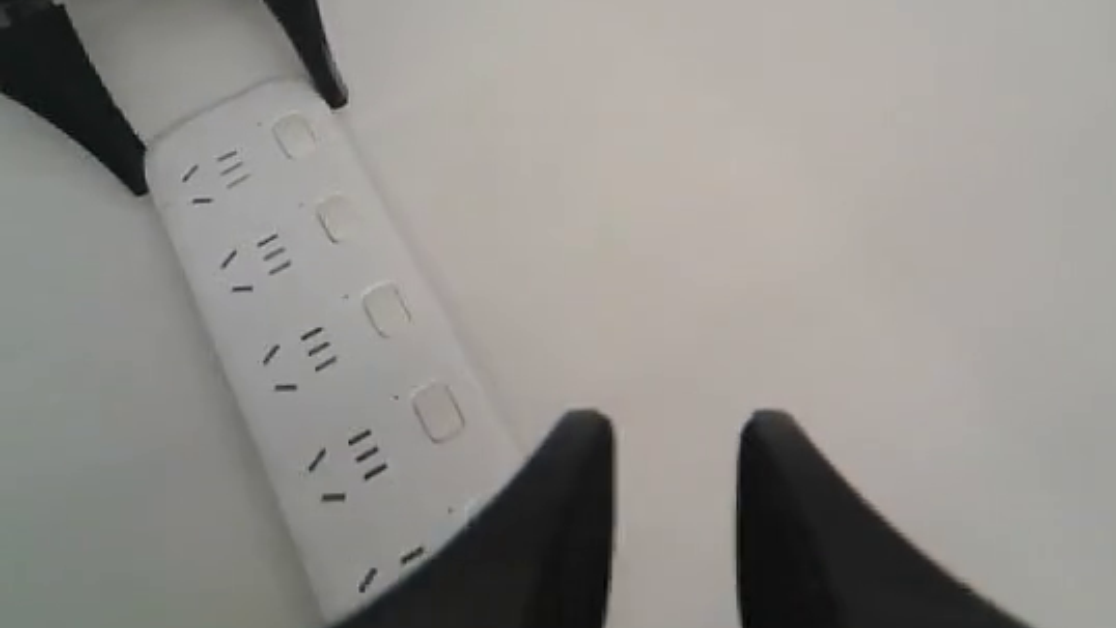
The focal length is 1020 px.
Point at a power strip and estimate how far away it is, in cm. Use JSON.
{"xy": [380, 438], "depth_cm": 32.6}
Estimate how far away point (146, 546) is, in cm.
34.0
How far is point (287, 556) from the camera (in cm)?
33.4
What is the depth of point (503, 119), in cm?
41.4
